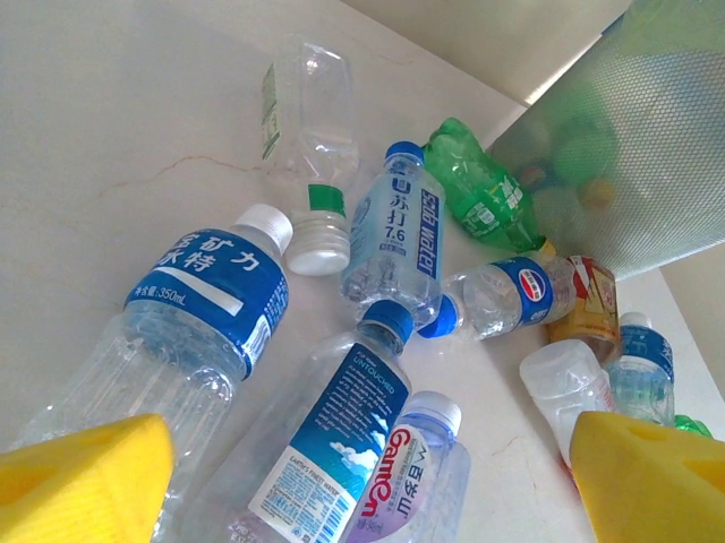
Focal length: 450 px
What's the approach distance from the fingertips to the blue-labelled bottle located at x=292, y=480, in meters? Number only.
0.052
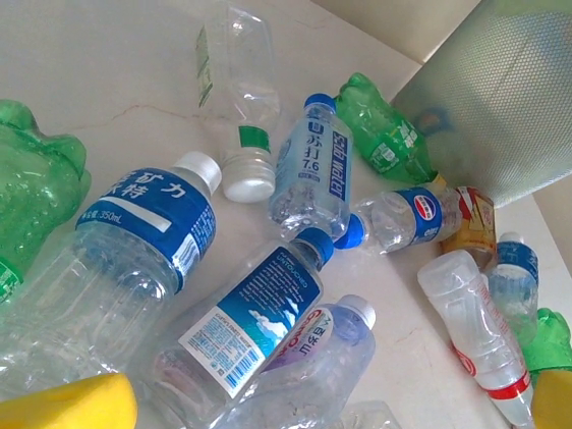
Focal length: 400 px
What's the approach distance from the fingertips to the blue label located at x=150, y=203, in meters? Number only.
0.124
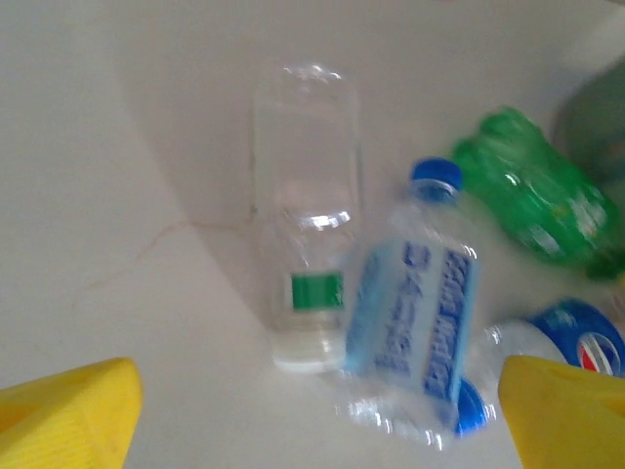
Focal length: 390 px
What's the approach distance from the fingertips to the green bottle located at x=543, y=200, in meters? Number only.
0.164
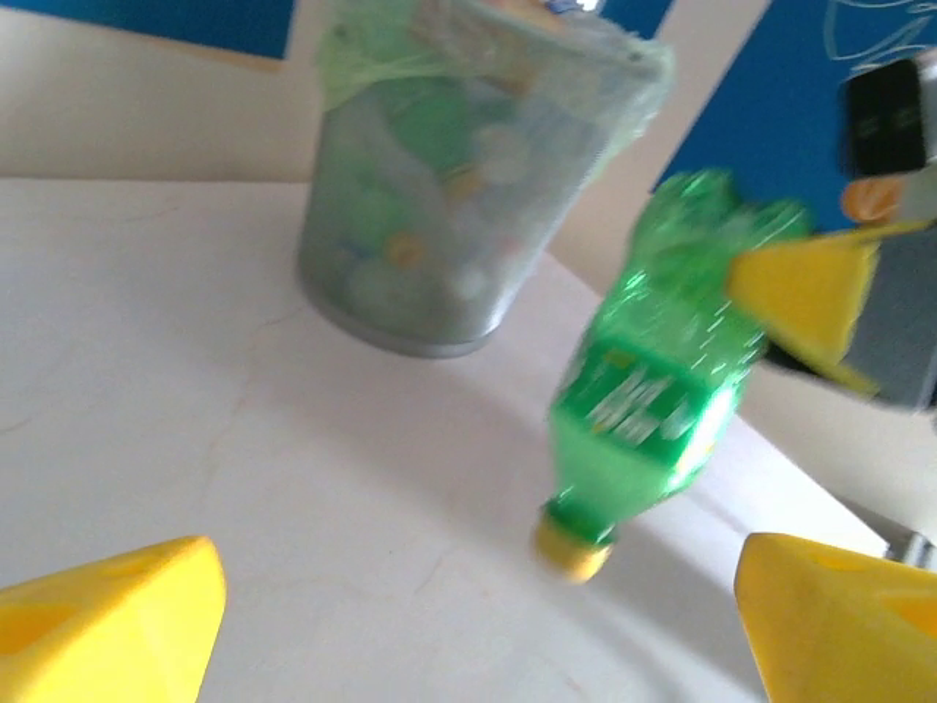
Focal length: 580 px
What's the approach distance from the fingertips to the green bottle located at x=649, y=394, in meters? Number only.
0.103
